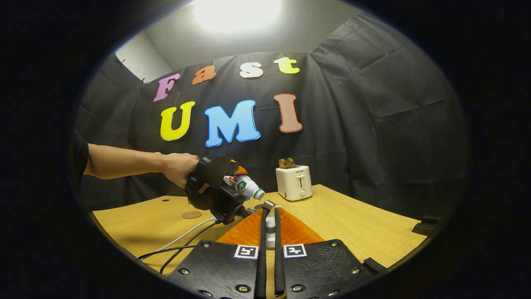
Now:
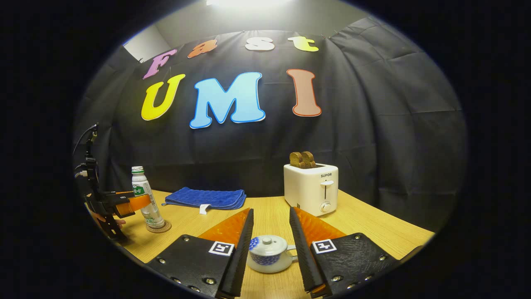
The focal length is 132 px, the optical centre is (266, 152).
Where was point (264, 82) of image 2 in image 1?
[258, 108]
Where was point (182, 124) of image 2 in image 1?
[199, 144]
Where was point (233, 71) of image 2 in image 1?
[233, 99]
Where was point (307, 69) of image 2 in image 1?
[289, 93]
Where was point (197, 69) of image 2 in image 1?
[203, 96]
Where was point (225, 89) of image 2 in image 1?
[229, 116]
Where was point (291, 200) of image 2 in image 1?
[282, 192]
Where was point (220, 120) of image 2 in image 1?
[229, 140]
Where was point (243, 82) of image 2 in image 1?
[242, 109]
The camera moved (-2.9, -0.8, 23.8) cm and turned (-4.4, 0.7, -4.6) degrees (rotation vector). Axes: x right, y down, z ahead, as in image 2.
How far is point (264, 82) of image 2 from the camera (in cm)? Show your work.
In image 1: (258, 108)
Lens distortion: too large to triangulate
Depth by eye ≈ 58.2 cm
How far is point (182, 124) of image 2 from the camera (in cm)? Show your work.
In image 1: (199, 144)
Lens distortion: too large to triangulate
Depth by eye ≈ 54.2 cm
